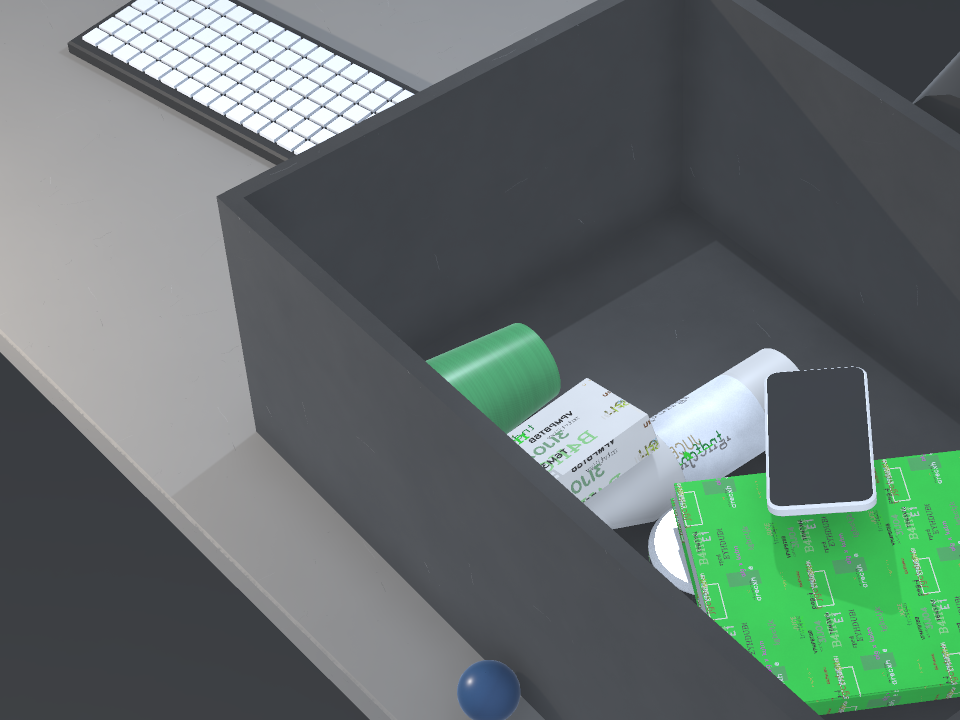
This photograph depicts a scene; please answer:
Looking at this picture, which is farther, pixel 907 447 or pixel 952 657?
pixel 907 447

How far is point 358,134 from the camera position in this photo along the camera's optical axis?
1547mm

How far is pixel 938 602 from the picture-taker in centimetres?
147.3

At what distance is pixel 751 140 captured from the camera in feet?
5.56

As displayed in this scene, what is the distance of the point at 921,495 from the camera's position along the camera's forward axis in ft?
4.99

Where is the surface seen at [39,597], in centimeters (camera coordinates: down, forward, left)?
(25.2, 249.1, 46.7)

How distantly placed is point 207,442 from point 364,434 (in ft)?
0.67

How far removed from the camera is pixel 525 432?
5.095 feet

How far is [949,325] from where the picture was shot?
1.60m

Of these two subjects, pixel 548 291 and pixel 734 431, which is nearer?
pixel 734 431

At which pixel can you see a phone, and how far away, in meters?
[818,442], 1.519 meters

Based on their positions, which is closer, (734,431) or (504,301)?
(734,431)

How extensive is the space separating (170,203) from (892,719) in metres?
0.72

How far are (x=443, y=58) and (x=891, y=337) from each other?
49.5 cm

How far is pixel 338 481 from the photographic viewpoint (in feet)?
5.17

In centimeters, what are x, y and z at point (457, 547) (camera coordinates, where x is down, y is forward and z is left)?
(11.6, 145.8, 1.4)

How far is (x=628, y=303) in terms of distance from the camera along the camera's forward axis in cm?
173.5

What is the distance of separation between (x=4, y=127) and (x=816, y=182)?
685 millimetres
